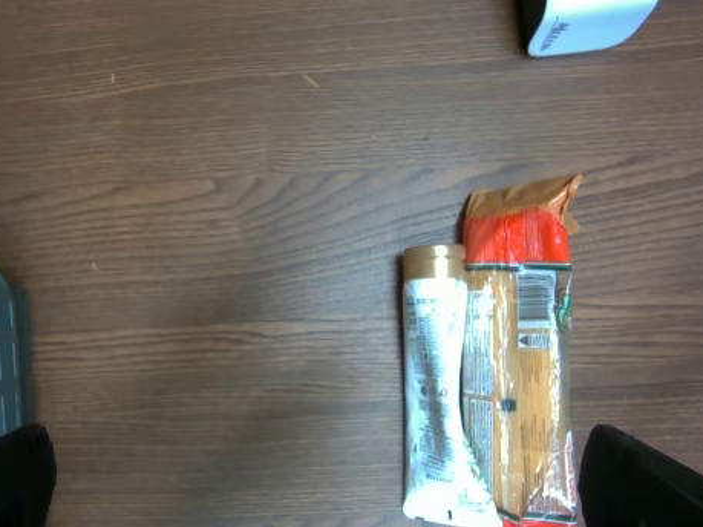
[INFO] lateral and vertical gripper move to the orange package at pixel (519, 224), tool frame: right by 16 centimeters; down by 5 centimeters
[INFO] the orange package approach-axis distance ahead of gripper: 28 centimeters
